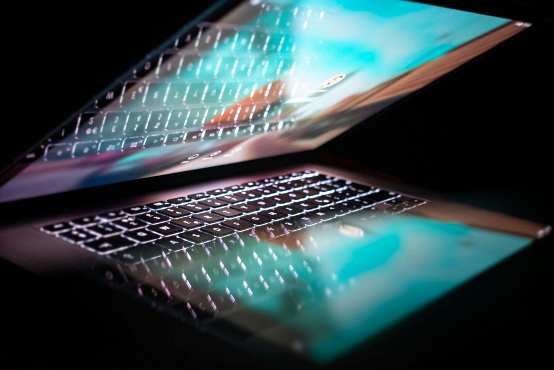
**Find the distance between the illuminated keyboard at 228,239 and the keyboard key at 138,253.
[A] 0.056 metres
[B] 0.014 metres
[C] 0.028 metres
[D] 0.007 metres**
[A]

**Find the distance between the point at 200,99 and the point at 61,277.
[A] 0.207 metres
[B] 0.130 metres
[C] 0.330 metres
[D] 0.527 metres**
[B]

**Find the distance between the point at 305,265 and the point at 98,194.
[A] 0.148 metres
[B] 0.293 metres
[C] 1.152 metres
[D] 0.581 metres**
[A]

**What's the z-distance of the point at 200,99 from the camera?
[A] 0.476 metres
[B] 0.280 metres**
[A]

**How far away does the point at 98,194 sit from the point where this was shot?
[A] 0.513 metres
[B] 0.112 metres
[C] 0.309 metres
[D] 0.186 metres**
[A]

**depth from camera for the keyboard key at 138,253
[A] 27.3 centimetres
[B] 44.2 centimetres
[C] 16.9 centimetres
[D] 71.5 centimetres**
[B]

